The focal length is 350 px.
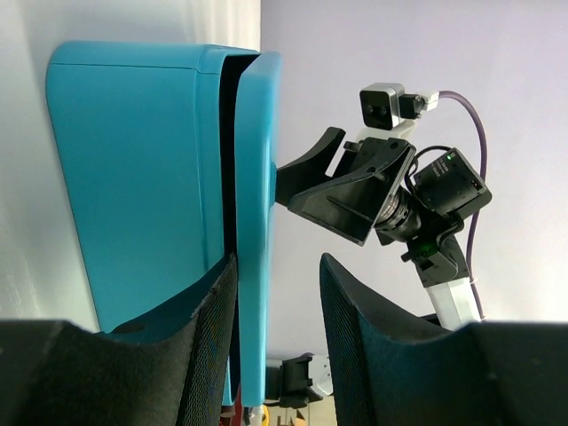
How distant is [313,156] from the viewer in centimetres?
36.4

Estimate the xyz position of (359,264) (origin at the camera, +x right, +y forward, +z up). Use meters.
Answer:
(0.202, 0.940, -0.132)

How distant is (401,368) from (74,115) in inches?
4.94

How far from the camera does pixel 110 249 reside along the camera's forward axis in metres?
0.143

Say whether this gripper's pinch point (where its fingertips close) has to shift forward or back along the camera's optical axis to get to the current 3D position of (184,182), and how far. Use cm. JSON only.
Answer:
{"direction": "back", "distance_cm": 2.1}

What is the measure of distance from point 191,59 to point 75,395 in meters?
0.109

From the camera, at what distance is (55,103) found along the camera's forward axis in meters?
0.117

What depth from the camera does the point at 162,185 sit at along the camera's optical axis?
129 millimetres

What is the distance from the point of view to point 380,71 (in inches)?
29.77

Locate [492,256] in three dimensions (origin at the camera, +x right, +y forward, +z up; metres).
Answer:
(0.544, 0.907, -0.108)

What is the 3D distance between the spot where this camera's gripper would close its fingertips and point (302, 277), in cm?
85.1

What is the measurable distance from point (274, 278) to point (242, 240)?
0.875 meters

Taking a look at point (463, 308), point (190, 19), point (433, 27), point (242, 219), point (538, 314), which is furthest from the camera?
point (538, 314)

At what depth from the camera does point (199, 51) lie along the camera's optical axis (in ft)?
0.398

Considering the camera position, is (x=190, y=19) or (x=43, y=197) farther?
(x=190, y=19)

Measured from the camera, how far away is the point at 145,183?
12.9 cm

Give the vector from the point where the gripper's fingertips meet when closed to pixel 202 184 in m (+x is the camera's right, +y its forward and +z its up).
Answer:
(-0.027, -0.020, 0.030)

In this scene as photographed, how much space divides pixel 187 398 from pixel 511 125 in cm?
91.7

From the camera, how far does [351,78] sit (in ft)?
2.515

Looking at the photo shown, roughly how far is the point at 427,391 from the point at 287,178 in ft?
1.035

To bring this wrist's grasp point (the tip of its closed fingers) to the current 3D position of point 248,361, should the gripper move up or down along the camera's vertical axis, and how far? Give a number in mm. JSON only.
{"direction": "down", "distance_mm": 54}

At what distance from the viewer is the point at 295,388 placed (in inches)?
26.41

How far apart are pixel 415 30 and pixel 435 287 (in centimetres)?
55.6

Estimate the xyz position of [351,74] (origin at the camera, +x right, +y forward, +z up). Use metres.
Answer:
(0.145, 0.764, 0.308)

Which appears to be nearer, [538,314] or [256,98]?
[256,98]

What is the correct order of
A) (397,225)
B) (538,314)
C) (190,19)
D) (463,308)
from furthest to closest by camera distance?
(538,314)
(463,308)
(397,225)
(190,19)

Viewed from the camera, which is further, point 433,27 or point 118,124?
point 433,27
